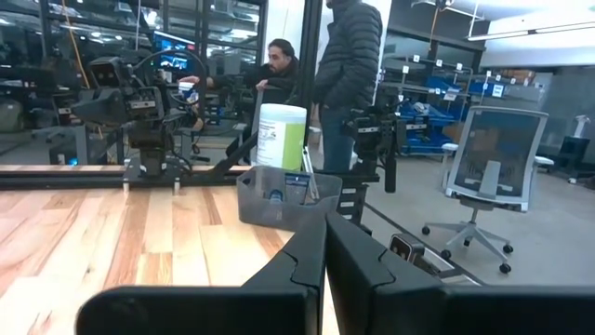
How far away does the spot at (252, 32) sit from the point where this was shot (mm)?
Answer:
4672 millimeters
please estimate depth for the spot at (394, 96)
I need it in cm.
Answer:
80.4 centimeters
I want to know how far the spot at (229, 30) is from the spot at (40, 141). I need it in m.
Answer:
3.042 meters
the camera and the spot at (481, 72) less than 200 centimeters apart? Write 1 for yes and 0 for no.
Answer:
0
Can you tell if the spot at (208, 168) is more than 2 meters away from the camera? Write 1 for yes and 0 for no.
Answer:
0
